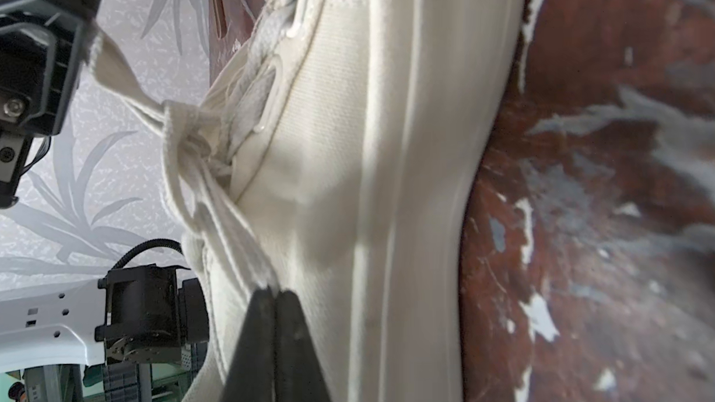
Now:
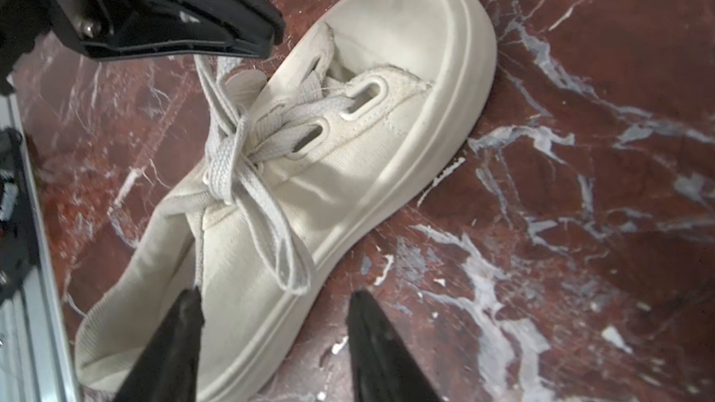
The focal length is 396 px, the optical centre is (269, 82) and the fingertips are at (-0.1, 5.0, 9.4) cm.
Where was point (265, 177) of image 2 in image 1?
[232, 185]
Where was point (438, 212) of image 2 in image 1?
[556, 80]
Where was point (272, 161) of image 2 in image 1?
[237, 155]
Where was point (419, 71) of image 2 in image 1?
out of view
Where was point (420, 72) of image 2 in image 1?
out of view
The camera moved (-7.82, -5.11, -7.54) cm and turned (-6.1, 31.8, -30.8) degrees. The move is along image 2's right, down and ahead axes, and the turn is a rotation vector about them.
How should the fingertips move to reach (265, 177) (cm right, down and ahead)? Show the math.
Same point in image 1: (232, 185)
Lens distortion: small
With the camera's turn undone = (232, 185) rotated by (6.1, -31.8, 30.8) degrees = (-70, 53)
Disparity in x = -70 - 265 = -335 px
Pixels from centre = -70 - 269 = -339 px
Depth = (focal length * move right - pixels from centre * move ahead) / disparity = (396 * (-7.82) - (-339) * (-7.54)) / (-335) = (-3096.72 - 2556.06) / (-335) = -5652.78 / (-335) = 16.9 cm
Right of the camera ~ -0.2 cm
Down from the camera ~ 3.8 cm
Offset = (right, down, depth) - fingertips = (-0.2, 3.8, 16.9) - (-0.1, 5.0, 9.4) = (-0.1, -1.2, 7.5) cm
Between the fingers? no
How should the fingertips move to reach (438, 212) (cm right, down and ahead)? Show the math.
Same point in image 1: (556, 80)
Lens distortion: small
With the camera's turn undone = (556, 80) rotated by (6.1, -31.8, 30.8) degrees = (285, 111)
Disparity in x = 285 - 438 = -153 px
Pixels from centre = 285 - 269 = 16 px
Depth = (focal length * move right - pixels from centre * move ahead) / disparity = (396 * (-7.82) - 16 * (-7.54)) / (-153) = (-3096.72 - (-120.64)) / (-153) = -2976.08 / (-153) = 19.5 cm
Right of the camera ~ 8.3 cm
Down from the camera ~ 6.0 cm
Offset = (right, down, depth) - fingertips = (8.3, 6.0, 19.5) - (-0.1, 5.0, 9.4) = (8.4, 1.0, 10.1) cm
Between the fingers? no
